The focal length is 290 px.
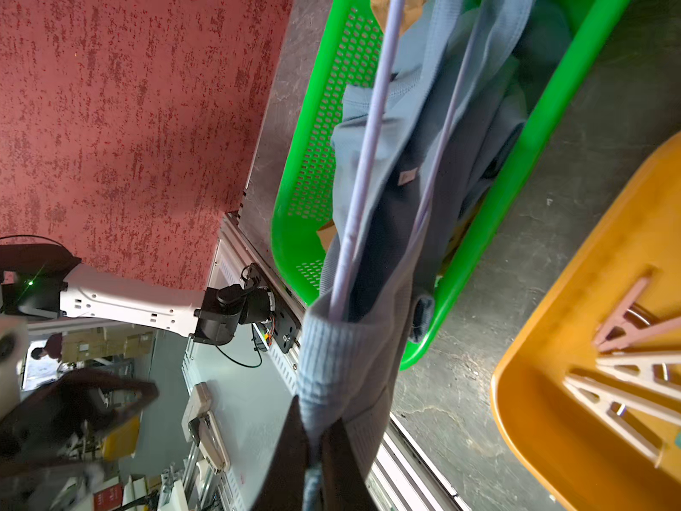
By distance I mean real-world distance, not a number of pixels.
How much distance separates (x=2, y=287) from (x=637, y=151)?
685 mm

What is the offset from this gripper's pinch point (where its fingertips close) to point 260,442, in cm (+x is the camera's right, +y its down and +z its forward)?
(-16.5, 32.5, 51.0)

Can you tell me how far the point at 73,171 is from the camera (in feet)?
1.655

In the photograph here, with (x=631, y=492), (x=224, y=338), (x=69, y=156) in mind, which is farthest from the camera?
(x=69, y=156)

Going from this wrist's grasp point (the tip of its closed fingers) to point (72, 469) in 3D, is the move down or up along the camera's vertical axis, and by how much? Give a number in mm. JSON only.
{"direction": "down", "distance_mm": 81}

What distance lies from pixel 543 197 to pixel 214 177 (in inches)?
26.13

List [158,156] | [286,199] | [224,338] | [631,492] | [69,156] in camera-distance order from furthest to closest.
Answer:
[158,156]
[69,156]
[224,338]
[286,199]
[631,492]

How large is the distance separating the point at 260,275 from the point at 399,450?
38.4 cm

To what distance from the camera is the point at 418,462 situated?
1.180 ft

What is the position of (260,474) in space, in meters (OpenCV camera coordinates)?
(-0.174, 0.435, 0.603)

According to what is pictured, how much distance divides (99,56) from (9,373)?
515mm

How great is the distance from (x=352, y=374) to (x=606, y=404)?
262 mm

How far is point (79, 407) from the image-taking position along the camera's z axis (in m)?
0.240

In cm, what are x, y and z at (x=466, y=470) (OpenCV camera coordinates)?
(13.0, 21.1, 32.2)

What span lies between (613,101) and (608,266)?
0.398ft

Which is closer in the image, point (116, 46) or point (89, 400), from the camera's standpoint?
point (89, 400)

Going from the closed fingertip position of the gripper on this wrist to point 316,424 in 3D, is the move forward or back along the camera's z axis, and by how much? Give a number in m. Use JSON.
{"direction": "back", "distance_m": 0.020}

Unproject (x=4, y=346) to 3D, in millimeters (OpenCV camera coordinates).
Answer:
(-246, 62, 183)

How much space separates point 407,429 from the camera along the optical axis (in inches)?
14.54

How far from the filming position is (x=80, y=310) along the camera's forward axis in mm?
379

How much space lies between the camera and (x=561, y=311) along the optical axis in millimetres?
252

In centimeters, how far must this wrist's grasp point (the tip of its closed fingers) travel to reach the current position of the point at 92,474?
19.5

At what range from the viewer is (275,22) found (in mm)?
610

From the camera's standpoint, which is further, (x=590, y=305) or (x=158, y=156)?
(x=158, y=156)

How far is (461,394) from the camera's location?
32.5 cm

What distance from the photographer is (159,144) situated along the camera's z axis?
0.577 metres
